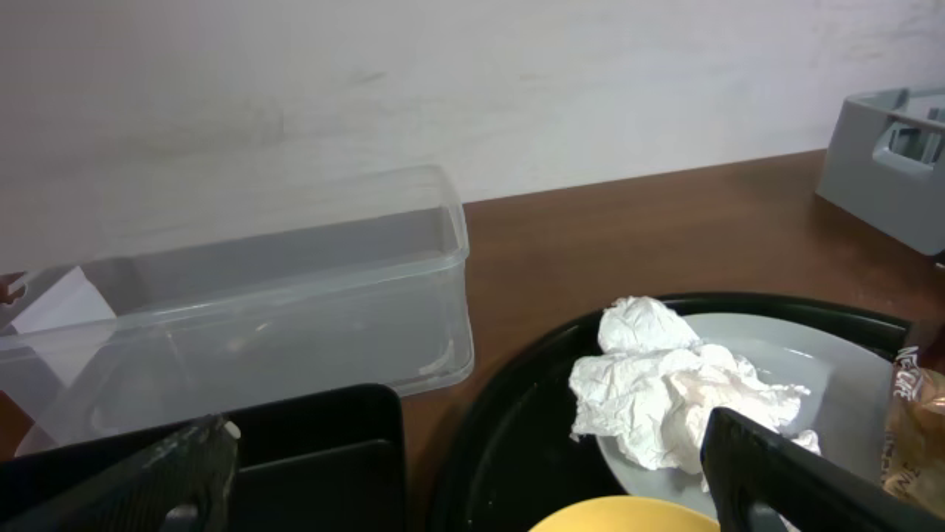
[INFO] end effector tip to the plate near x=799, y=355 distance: 30.6 cm.
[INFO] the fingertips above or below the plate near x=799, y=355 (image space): Below.
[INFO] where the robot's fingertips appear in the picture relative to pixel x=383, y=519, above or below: Above.
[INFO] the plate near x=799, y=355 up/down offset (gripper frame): 11.7 cm down.
